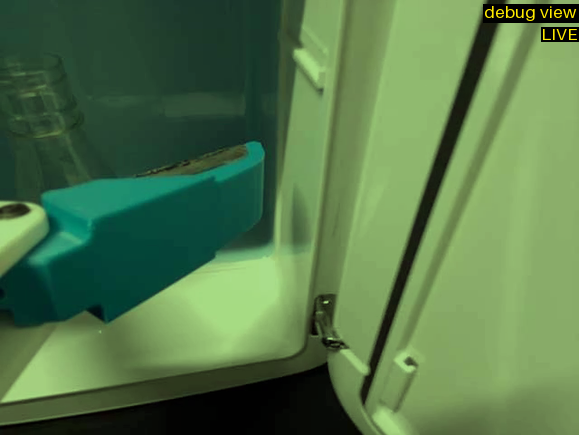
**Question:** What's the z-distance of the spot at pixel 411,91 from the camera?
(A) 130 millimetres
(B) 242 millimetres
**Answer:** A

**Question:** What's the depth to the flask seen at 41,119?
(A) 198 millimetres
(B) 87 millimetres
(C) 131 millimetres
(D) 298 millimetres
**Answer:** A

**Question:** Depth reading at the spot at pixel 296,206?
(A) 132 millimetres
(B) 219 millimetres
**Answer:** B

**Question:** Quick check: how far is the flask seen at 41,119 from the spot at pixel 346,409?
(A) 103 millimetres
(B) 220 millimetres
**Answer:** B

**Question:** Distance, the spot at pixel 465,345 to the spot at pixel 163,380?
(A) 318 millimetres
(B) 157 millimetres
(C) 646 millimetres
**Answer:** B

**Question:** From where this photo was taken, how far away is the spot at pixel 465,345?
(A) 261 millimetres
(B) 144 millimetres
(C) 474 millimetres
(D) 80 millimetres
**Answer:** B

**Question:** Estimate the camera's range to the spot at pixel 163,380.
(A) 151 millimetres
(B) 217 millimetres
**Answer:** B

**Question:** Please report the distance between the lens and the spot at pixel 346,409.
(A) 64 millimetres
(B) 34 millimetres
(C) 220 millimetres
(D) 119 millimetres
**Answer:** C

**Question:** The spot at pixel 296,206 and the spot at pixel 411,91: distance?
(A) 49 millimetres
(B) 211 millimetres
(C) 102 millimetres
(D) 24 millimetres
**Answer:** C

